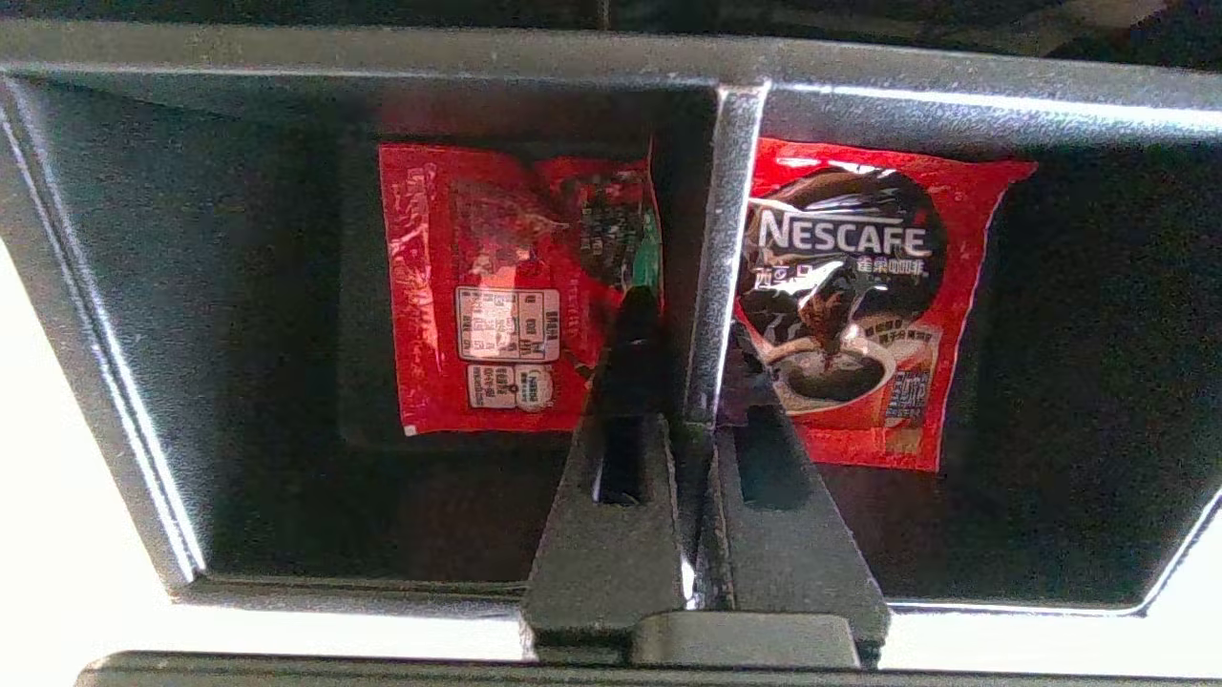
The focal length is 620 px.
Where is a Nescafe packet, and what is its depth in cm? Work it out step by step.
Pixel: (523, 241)
Endpoints: (518, 159), (526, 430)
Size in pixels = sqrt((526 - 518)^2 + (430 - 159)^2) = 271 px
Actual size: about 5.7 cm
Depth = focal length * actual size / size in pixels = 620 * 5.7 / 271 = 13.0 cm
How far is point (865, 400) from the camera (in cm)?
13.5
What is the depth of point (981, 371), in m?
0.136
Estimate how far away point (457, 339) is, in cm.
12.9
